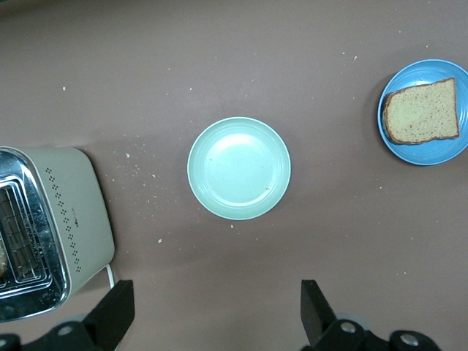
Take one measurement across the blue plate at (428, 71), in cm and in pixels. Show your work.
Real size ≈ 19.7 cm
Opposite edges: (422, 61), (422, 164)
Apparent size = 164 - 61 = 103 px
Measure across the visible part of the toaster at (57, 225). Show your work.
Real size ≈ 25.0 cm
Opposite edges: (57, 148), (57, 306)
Apparent size = 306 - 148 = 158 px
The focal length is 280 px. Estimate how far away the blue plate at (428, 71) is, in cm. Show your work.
Depth = focal length × real size / apparent size = 280 × 19.7 / 103 = 53.6 cm
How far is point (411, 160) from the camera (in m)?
0.55
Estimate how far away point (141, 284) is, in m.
0.59
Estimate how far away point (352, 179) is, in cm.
56.8
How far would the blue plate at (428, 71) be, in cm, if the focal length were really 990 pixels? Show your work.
Depth = focal length × real size / apparent size = 990 × 19.7 / 103 = 189.3 cm
